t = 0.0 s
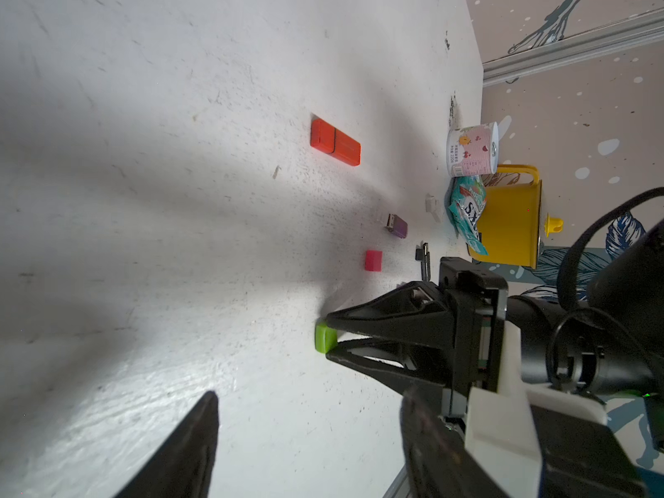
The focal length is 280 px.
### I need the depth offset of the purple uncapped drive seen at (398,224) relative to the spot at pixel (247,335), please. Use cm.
Around 15.0 cm deeper.

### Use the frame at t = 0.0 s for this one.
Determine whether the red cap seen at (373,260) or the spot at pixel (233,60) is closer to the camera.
It looks like the spot at pixel (233,60) is nearer.

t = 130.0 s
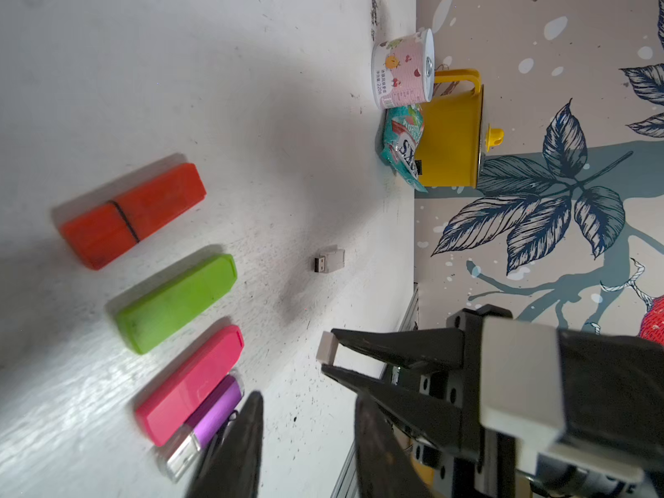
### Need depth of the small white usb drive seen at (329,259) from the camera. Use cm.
Looks like 25.2 cm.

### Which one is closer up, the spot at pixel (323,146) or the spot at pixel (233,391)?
The spot at pixel (233,391).

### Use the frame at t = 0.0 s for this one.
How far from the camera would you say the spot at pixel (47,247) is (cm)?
7.9 cm from the camera.

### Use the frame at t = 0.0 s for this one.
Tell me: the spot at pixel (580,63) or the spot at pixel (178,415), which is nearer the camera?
The spot at pixel (178,415), it seems.

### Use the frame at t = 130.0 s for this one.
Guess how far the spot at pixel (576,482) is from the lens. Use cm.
15.9 cm, roughly.

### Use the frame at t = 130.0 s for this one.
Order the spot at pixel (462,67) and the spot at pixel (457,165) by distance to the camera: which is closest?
the spot at pixel (457,165)

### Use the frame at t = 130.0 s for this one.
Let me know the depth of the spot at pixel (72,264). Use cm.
Depth: 8.7 cm.

